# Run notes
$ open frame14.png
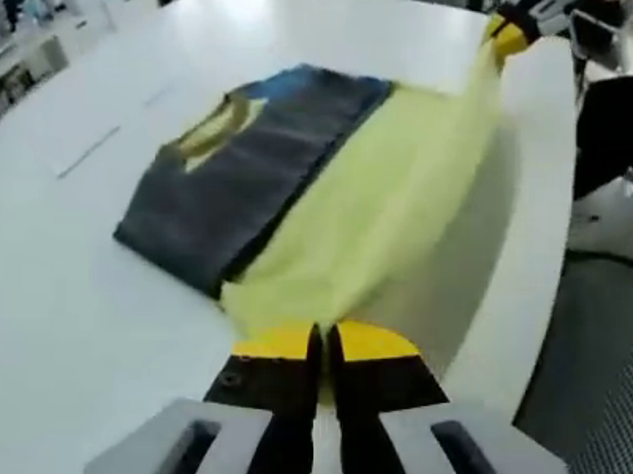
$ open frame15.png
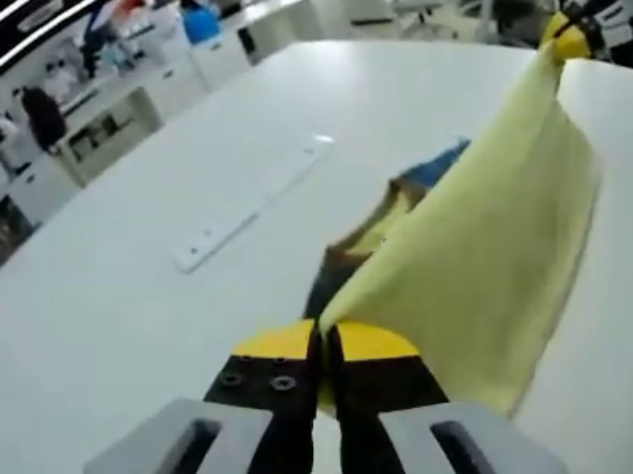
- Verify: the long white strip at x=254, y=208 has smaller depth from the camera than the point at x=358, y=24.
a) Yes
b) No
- a
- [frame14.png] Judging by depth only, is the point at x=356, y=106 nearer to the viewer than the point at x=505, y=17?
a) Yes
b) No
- b
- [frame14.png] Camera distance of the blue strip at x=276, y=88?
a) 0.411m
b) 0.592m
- a
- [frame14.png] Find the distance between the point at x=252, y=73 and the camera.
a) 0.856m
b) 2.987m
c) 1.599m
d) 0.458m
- d
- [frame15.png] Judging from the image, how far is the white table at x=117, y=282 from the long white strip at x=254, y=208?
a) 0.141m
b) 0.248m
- b
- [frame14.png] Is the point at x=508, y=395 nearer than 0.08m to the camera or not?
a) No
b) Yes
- a
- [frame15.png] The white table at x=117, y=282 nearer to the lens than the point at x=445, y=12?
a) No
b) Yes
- b
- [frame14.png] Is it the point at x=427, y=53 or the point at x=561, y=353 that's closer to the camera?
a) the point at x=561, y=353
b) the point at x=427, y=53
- a
